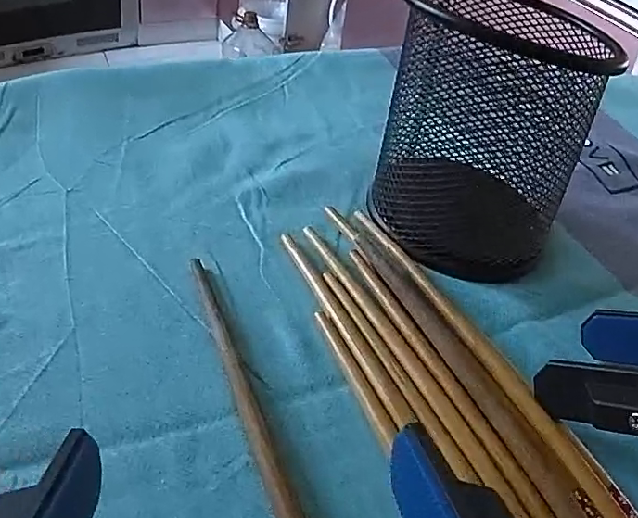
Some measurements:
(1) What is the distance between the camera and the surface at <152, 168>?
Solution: About 228 millimetres.
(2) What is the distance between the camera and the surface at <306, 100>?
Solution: About 293 millimetres.
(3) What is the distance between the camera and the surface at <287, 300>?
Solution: About 182 millimetres.
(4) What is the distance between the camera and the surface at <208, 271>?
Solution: About 187 millimetres.
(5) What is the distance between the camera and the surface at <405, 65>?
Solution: About 188 millimetres.
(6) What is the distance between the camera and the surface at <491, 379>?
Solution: About 168 millimetres.
